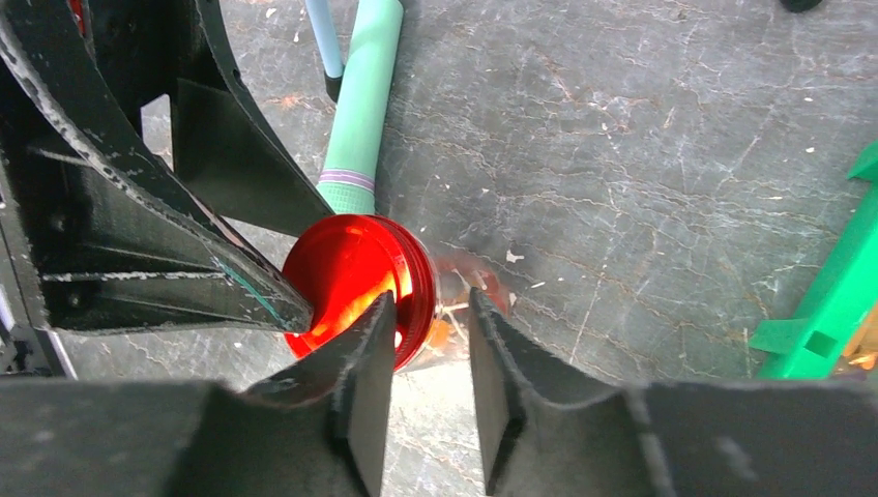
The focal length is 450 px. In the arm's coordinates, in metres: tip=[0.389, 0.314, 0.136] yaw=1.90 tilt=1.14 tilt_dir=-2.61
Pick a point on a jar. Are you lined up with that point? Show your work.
Jar: at (357, 258)
Going straight down, the gripper lands at: (438, 301)
Gap right in the image ~ -0.031 m
Gap up in the image ~ 0.017 m
Image right, in the arm's axes = (cos(yaw), sin(yaw)) = (cos(1.90), sin(1.90)) = (-0.323, 0.946)
Image up, in the arm's axes = (-sin(yaw), cos(yaw)) = (-0.946, -0.323)
Move = gap right * image right + gap up * image up = -0.031 * (-0.323, 0.946) + 0.017 * (-0.946, -0.323) = (-0.006, -0.035) m
New position = tip + move = (0.389, 0.314) + (-0.006, -0.035) = (0.383, 0.279) m
Length of the move = sqrt((-0.006)**2 + (-0.035)**2) = 0.036 m
Lined up (within 0.02 m)? 0.036 >= 0.02, so no
